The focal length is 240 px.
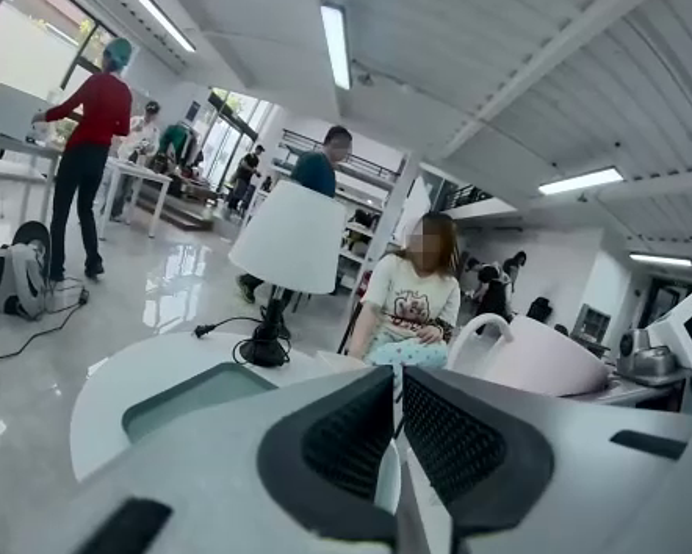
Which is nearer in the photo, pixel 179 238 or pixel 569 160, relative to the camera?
pixel 569 160

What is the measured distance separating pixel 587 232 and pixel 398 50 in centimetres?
464.2

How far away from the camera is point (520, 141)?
2182mm

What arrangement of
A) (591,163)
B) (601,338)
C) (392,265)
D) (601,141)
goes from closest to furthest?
(392,265), (601,141), (591,163), (601,338)

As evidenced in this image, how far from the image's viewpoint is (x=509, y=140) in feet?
7.433

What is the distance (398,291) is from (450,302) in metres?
0.254

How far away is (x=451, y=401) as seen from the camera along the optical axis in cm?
7.3

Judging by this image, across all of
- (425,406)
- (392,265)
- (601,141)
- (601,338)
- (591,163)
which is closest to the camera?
(425,406)

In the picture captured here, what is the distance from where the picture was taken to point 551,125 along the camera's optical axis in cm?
162.5

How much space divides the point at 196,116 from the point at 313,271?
617.5 cm

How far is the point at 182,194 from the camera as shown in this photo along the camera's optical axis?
4.365 metres

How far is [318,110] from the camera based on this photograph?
3.540 metres

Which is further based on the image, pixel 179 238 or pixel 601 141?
pixel 179 238

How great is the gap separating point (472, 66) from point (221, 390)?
280.0cm

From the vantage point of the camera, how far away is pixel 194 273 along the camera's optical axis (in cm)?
233.6

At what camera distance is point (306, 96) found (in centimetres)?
343.7

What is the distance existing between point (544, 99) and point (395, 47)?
63.05 inches

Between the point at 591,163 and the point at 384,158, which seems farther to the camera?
the point at 384,158

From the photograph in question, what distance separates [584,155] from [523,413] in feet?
11.403

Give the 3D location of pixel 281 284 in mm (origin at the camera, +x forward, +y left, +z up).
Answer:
(384, 104, -12)

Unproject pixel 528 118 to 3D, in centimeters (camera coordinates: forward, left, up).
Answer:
(174.1, -192.1, 174.0)

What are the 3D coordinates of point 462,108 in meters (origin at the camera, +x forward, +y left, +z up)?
(2.201, -1.334, 2.047)

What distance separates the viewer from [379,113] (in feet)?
10.467
